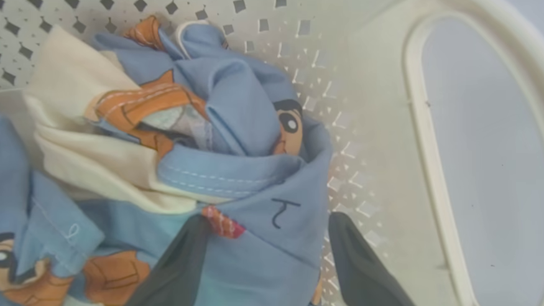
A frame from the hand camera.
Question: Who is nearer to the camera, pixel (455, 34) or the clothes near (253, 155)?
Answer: The clothes near (253, 155), by the look of it.

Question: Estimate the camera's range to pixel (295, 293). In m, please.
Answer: Its depth is about 0.111 meters.

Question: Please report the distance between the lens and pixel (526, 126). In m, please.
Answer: About 0.365 meters from the camera.

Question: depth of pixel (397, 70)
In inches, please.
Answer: 4.0 inches from the camera.

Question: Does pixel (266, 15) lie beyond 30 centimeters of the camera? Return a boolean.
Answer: False

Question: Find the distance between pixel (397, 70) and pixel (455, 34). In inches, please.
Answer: About 11.7 inches.

